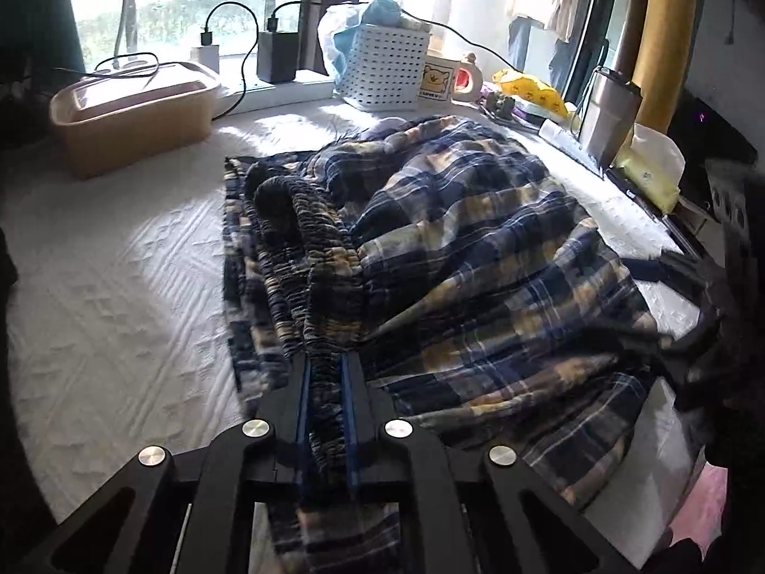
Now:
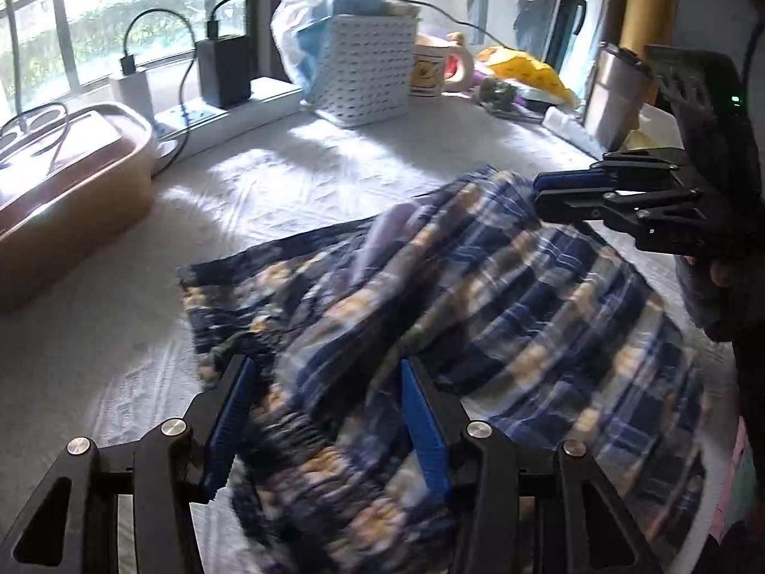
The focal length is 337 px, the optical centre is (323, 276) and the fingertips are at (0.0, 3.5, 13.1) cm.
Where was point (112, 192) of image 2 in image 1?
[185, 112]
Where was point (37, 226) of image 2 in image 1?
[127, 118]
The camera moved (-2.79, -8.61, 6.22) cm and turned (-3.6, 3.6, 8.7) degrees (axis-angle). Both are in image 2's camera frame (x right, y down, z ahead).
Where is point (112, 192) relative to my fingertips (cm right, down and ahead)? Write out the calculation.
In image 1: (185, 112)
Lens distortion: too large to triangulate
Depth ~ 17.2 cm
Right of the camera ~ -12.9 cm
Down from the camera ~ -5.2 cm
From the fingertips = (right, down, depth) - fingertips = (-12.9, -5.2, 17.2) - (0.0, 3.5, 13.1) = (-12.9, -8.7, 4.1) cm
Between the fingers? no
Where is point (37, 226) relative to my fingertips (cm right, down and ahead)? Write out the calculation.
In image 1: (127, 118)
Lens distortion: too large to triangulate
Depth ~ 13.5 cm
Right of the camera ~ -15.9 cm
Down from the camera ~ -2.8 cm
From the fingertips = (right, down, depth) - fingertips = (-15.9, -2.8, 13.5) - (0.0, 3.5, 13.1) = (-15.9, -6.3, 0.4) cm
Between the fingers? no
